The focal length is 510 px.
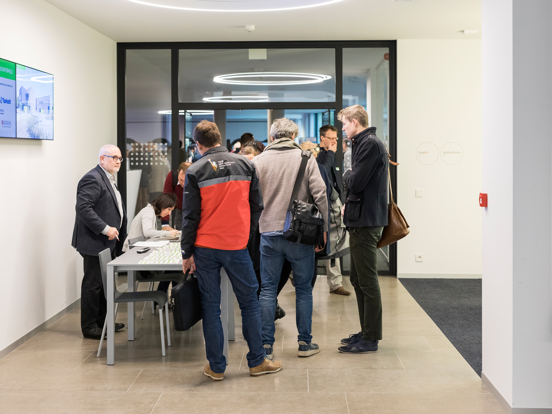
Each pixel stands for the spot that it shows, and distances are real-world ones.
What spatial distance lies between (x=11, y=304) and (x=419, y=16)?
478cm

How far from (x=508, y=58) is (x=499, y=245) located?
3.42 feet

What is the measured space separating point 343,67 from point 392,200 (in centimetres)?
339

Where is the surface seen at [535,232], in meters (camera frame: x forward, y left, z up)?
(2.72, -1.39, -0.14)

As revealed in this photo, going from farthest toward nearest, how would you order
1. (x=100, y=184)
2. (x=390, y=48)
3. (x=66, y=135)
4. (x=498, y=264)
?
(x=390, y=48)
(x=66, y=135)
(x=100, y=184)
(x=498, y=264)

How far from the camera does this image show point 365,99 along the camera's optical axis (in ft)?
21.8

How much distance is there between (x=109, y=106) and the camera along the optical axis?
6.39 m

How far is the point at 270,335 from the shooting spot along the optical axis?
3660 mm

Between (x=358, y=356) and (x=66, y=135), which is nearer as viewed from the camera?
(x=358, y=356)

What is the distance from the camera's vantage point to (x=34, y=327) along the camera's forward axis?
14.3 feet

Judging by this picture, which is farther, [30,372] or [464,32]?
[464,32]

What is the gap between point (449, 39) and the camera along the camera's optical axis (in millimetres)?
6395

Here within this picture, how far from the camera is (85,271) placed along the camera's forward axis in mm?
4312

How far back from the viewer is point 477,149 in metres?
6.45

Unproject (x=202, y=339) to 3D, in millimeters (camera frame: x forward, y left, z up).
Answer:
(4196, 609, -1094)

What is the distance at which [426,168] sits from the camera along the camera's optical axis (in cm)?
649

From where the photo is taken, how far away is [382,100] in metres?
6.65

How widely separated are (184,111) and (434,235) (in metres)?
3.64

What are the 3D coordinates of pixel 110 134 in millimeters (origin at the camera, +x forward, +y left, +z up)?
(6450, 2100, 923)

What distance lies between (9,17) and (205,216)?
8.14 feet

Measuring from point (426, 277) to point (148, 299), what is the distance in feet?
13.3

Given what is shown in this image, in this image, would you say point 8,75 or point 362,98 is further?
point 362,98

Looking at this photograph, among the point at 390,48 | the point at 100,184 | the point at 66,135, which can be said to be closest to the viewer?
the point at 100,184
